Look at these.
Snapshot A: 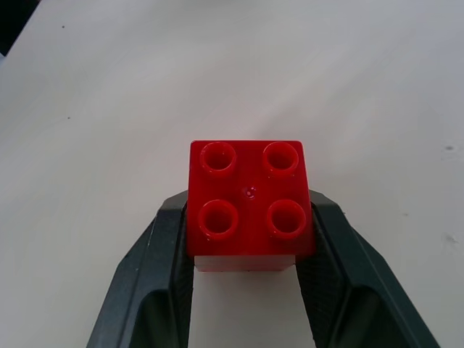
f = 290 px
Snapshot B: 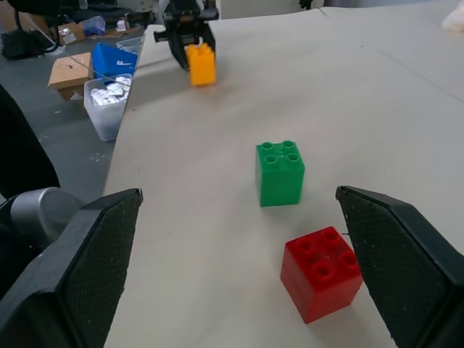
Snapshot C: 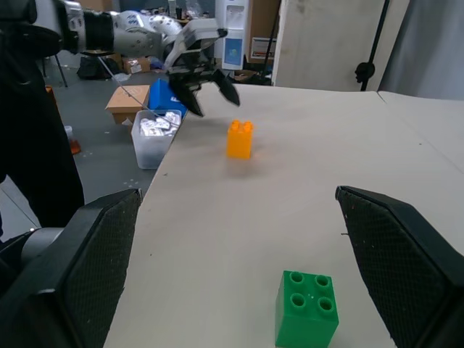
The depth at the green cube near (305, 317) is 160 mm.
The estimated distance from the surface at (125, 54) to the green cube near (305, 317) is 427 mm.
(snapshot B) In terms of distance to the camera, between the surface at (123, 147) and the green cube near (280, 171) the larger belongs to the surface at (123, 147).
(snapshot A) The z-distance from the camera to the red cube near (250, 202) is 72 mm.
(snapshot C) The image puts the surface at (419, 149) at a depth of 417 mm.
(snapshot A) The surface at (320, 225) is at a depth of 72 mm.
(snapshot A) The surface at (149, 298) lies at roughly 58 mm from the camera.
